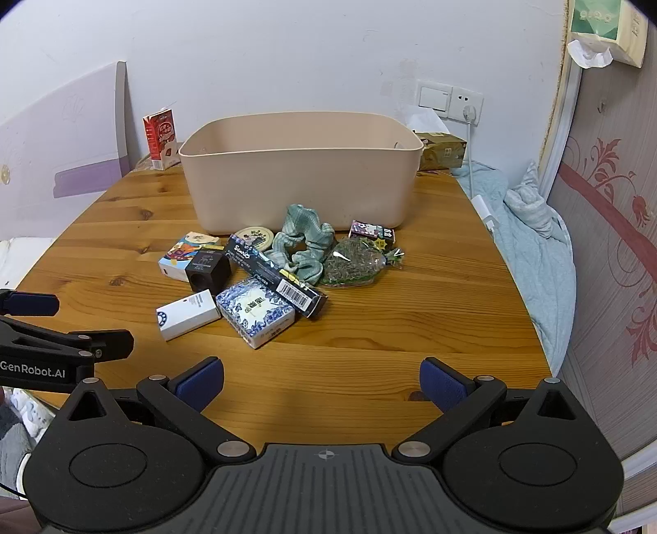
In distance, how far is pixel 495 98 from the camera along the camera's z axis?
580 millimetres

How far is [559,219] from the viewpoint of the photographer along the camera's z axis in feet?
1.868

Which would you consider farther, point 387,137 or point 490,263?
point 387,137

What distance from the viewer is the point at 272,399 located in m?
0.230

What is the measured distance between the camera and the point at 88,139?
2.082 ft

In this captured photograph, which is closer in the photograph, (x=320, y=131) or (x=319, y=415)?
(x=319, y=415)

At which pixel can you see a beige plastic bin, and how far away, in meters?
(299,177), 0.318 meters

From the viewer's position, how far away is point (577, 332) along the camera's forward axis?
0.542 meters

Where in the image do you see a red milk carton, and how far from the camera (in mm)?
(161, 140), 533 mm

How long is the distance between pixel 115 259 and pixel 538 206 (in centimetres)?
78.8

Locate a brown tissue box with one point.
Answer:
(442, 152)

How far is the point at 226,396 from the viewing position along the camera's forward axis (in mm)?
229

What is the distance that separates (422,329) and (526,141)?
0.732 m

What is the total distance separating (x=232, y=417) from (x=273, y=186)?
0.783 ft

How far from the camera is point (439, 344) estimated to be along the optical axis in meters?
0.271

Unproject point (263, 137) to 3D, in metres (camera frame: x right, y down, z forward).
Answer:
(-0.101, -0.251, 0.459)

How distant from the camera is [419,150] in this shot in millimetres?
316

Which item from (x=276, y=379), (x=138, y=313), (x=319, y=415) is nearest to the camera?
(x=319, y=415)

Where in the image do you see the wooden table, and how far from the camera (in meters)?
[411,321], 0.291 meters

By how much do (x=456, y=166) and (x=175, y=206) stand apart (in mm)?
570

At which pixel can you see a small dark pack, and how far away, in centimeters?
(372, 231), 35.1 centimeters

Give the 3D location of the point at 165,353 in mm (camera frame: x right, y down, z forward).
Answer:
(-148, 60, 255)
